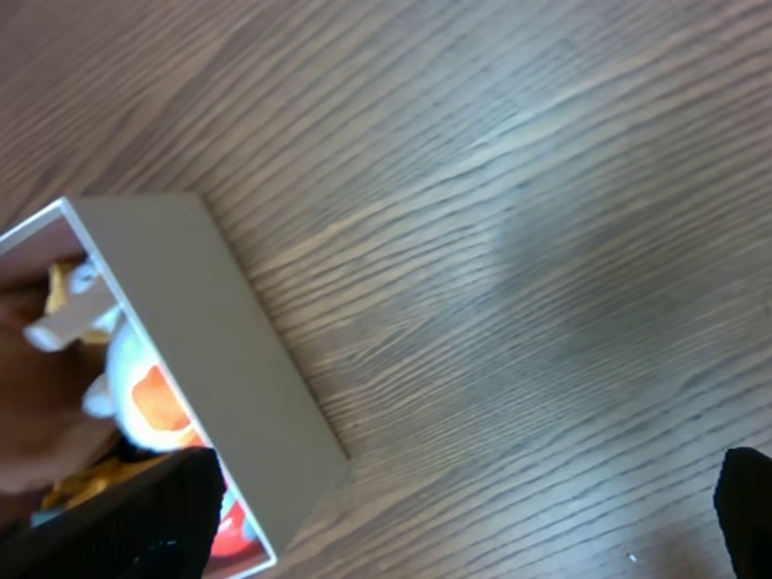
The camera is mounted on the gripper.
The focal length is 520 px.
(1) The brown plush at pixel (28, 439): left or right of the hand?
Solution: Left
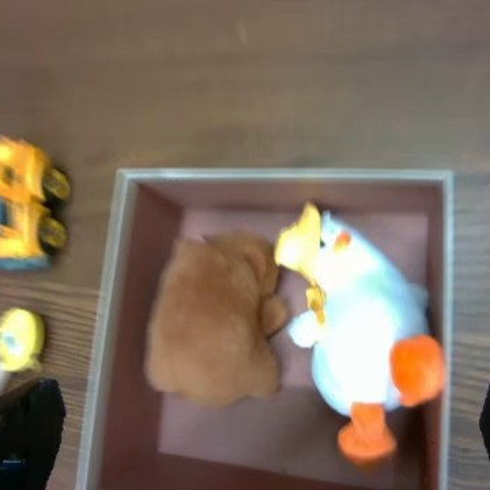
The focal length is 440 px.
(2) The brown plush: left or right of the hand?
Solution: Left
